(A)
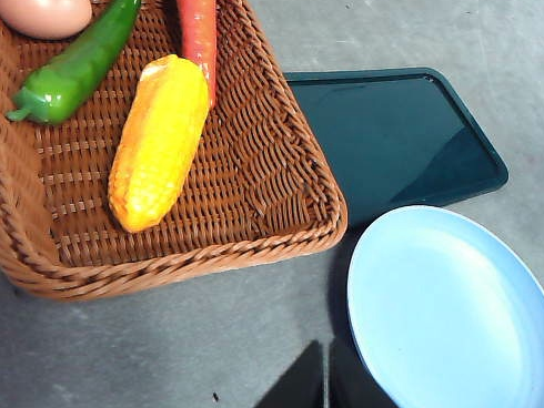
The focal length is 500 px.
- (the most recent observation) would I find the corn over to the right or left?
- left
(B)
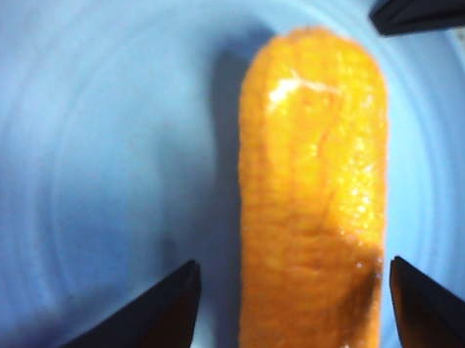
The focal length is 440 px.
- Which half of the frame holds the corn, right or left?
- right
